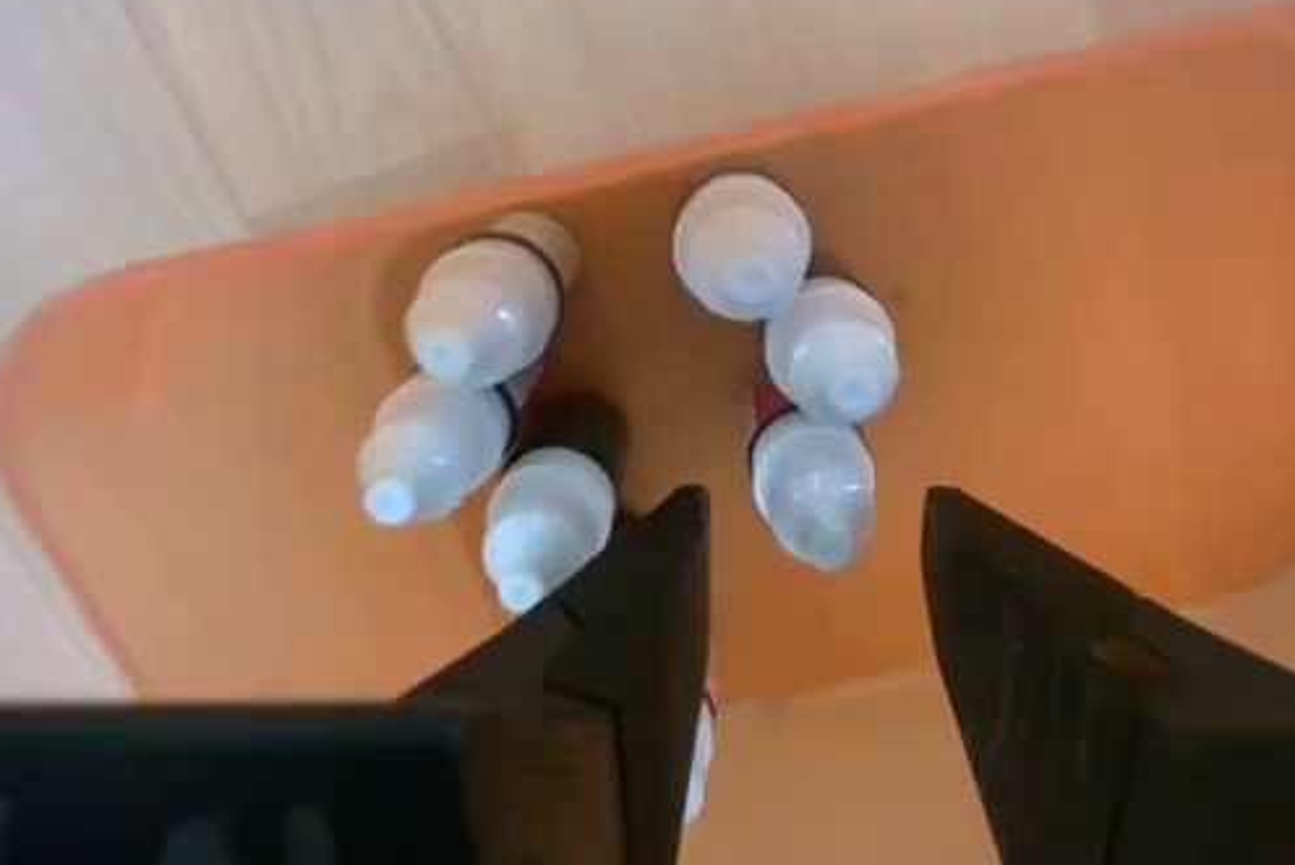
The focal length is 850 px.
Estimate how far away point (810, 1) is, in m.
0.128
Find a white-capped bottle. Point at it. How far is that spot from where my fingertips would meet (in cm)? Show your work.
Where the fingertips would meet: pixel (832, 541), depth ~ 10.9 cm
White-capped bottle: pixel (481, 317), depth ~ 10.3 cm
Forward = object depth - fingertip depth = 10.3 - 10.9 = -0.6 cm
Right of the fingertips ~ -4.3 cm
Down from the fingertips ~ -2.8 cm
Straight-line distance = sqrt(forward**2 + right**2 + down**2) = sqrt((-0.6)**2 + (-4.3)**2 + (-2.8)**2) = 5.2 cm
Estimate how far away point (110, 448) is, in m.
0.148
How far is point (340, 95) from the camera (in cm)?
12.9
